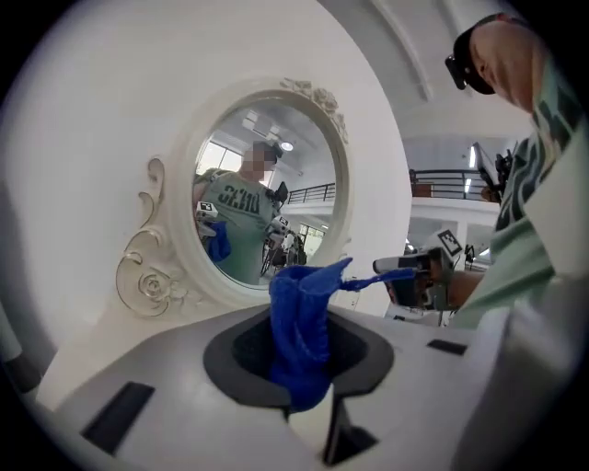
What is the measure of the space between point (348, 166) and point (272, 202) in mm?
317

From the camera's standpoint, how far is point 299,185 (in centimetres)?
40.5

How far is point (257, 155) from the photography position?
0.310 m

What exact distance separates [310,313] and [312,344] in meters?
0.021

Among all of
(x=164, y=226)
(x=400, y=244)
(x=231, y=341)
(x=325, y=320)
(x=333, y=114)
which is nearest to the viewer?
(x=231, y=341)

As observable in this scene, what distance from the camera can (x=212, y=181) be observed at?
0.254 meters

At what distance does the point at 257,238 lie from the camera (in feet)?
1.108

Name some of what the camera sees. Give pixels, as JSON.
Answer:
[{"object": "vanity mirror", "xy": [268, 199]}]

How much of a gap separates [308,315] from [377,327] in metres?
0.040

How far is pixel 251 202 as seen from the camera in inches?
12.43

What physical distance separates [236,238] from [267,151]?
0.234 m

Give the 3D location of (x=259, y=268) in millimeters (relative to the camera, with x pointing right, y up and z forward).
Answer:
(-91, -87, 346)

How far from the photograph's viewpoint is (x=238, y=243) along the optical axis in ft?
1.010

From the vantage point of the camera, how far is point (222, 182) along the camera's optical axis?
0.268 metres

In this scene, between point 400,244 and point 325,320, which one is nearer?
point 325,320

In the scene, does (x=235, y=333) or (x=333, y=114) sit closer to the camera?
(x=235, y=333)

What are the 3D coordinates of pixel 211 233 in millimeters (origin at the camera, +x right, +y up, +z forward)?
(-172, 2, 264)

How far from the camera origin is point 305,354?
0.067 m
